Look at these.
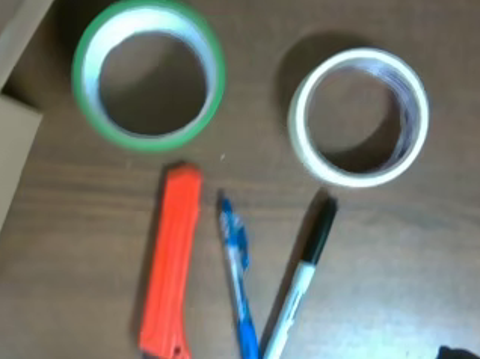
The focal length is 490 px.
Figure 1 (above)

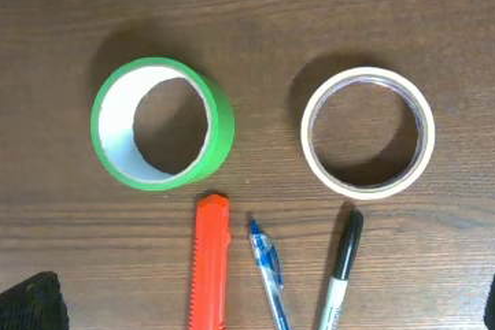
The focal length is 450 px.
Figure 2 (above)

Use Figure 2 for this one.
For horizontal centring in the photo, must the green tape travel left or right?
right
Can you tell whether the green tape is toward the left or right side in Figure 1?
left
